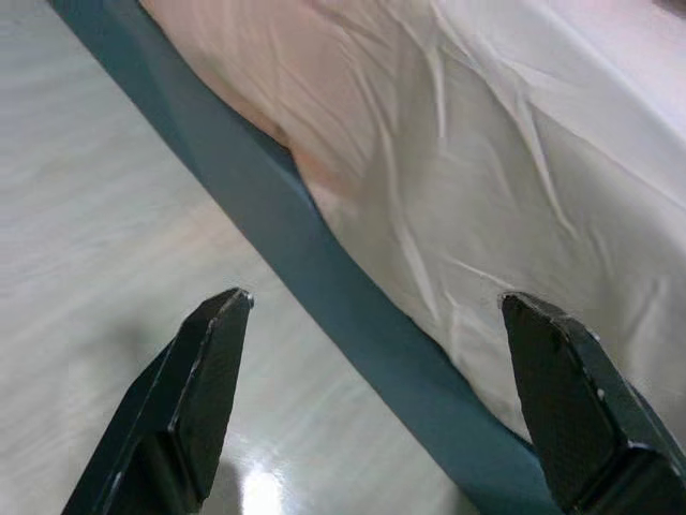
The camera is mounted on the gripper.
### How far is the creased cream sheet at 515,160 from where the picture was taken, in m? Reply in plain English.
The creased cream sheet at 515,160 has a depth from the camera of 0.267m.

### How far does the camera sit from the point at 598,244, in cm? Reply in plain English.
The point at 598,244 lies at roughly 25.0cm from the camera.

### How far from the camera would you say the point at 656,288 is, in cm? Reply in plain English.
The point at 656,288 sits 23.7cm from the camera.

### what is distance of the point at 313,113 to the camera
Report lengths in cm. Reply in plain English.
Looking through the camera, the point at 313,113 is about 38.3cm away.

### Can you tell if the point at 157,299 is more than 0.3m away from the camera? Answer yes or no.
Yes.

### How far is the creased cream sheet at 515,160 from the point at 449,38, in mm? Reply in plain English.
distance from the creased cream sheet at 515,160 to the point at 449,38 is roughly 88mm

